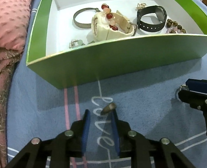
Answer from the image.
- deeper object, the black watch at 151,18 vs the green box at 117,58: the black watch
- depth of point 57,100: 0.133 m
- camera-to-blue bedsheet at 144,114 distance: 0.127 m
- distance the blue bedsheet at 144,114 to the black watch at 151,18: 0.186 m
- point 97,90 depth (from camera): 0.137 m
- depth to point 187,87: 0.127 m
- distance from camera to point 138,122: 0.124 m
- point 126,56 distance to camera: 0.100 m
